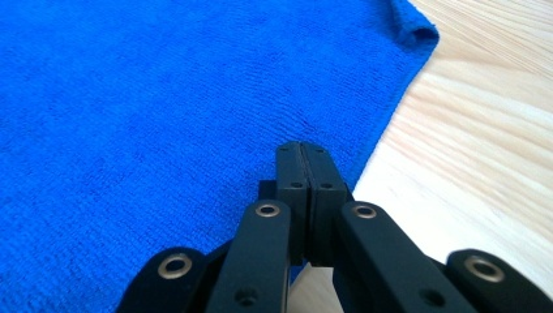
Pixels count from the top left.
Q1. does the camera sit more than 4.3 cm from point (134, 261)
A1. Yes.

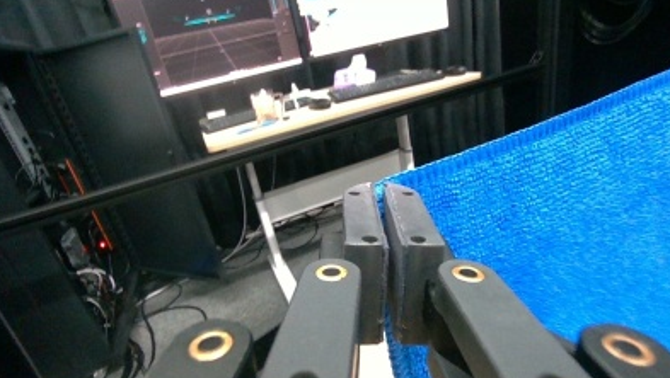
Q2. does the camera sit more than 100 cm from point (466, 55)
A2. Yes.

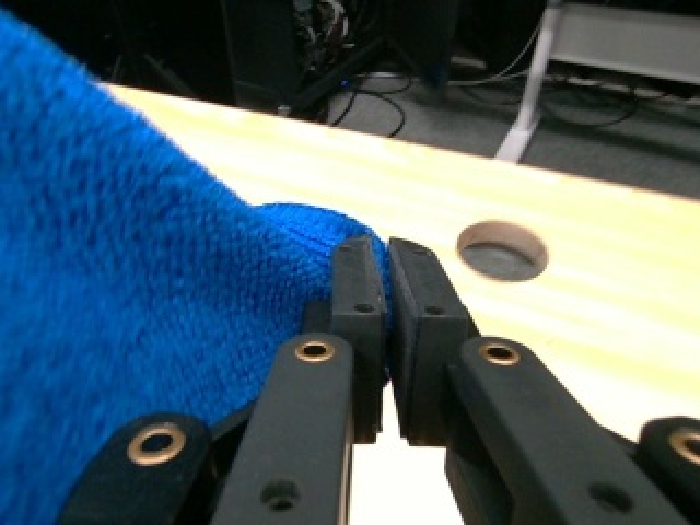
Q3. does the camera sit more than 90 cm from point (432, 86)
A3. Yes.

